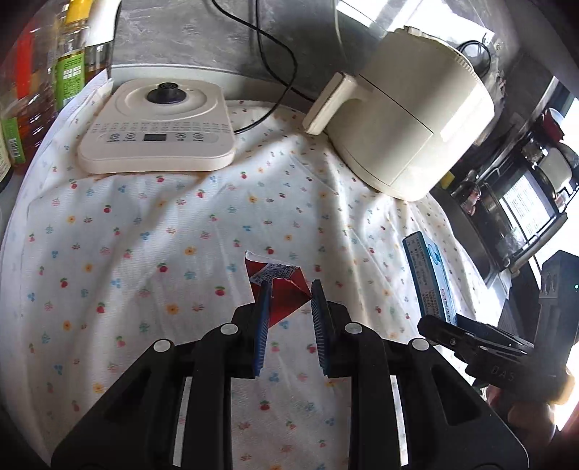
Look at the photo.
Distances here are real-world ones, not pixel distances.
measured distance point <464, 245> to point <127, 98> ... 91.9 cm.
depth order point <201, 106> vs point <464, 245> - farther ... Point <464, 245>.
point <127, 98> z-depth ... 19.5 cm.
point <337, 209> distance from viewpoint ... 24.5 cm.
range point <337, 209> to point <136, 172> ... 21.2 cm.
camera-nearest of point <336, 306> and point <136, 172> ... Point <336, 306>.
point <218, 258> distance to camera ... 16.4 cm.
